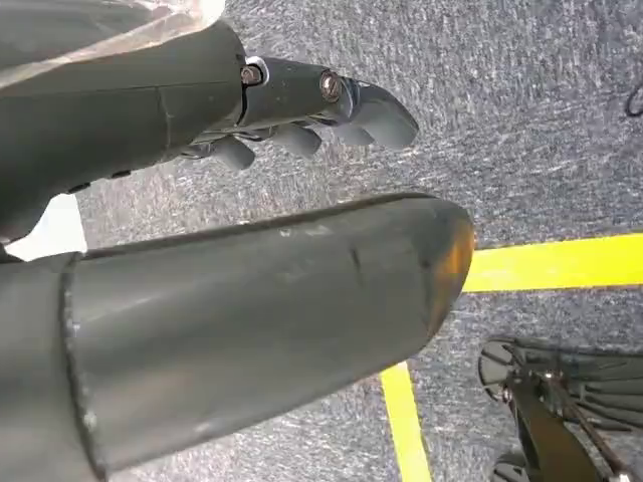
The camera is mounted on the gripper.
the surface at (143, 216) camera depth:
40 inches.
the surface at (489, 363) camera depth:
22 inches.
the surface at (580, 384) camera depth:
20 inches.
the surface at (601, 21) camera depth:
17 inches.
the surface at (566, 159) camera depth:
19 inches.
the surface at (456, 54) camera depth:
21 inches.
